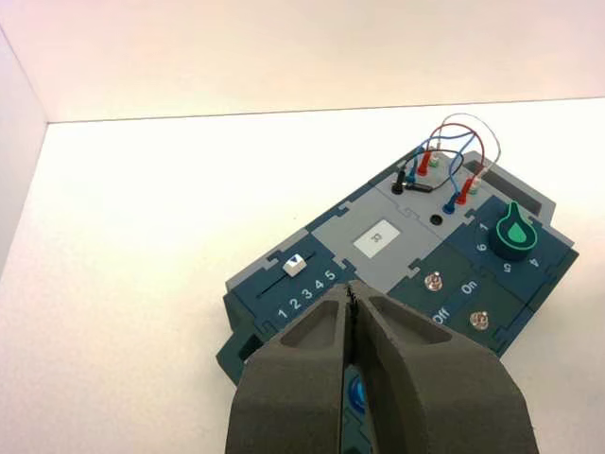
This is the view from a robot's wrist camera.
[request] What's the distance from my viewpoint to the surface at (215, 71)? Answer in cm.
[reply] 61.2
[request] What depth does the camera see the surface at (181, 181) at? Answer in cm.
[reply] 58.4
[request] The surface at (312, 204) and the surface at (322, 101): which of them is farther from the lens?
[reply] surface at (322, 101)
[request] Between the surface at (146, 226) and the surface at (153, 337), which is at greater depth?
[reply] surface at (146, 226)
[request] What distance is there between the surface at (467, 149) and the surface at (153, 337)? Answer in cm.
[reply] 52.7
